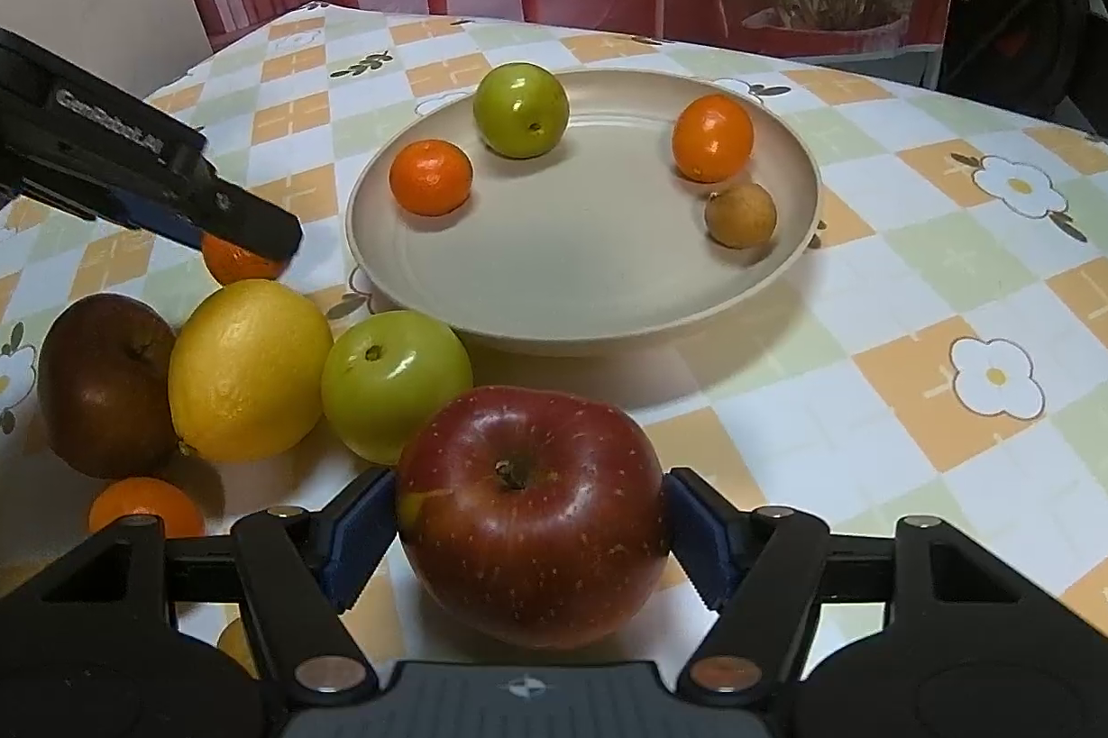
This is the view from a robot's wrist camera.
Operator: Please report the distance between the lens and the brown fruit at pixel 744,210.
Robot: 24.4 centimetres
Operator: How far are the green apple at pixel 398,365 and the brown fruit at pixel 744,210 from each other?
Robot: 14.1 centimetres
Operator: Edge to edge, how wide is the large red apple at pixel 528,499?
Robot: 5.1 centimetres
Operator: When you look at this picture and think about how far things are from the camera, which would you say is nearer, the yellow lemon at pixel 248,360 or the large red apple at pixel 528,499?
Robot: the large red apple
